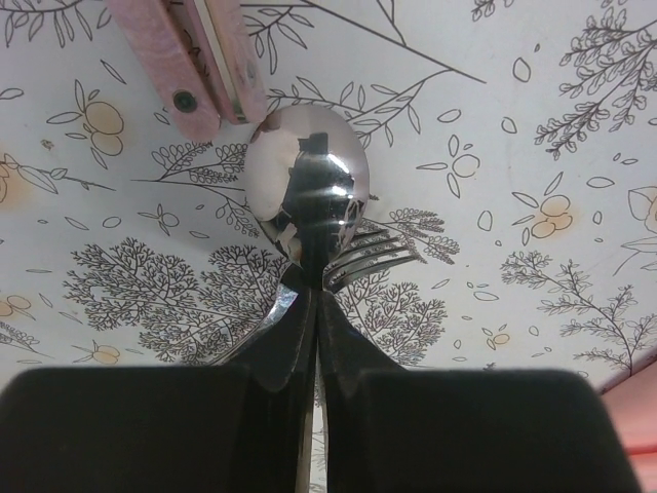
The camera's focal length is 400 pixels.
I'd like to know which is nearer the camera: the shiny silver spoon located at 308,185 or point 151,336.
Going with the shiny silver spoon located at 308,185.
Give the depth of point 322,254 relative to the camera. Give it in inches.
I'd estimate 5.2 in.
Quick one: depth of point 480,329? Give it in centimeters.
Its depth is about 17.6 cm.
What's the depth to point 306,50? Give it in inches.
The camera is 4.0 in from point 306,50.
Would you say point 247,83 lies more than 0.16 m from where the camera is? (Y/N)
N
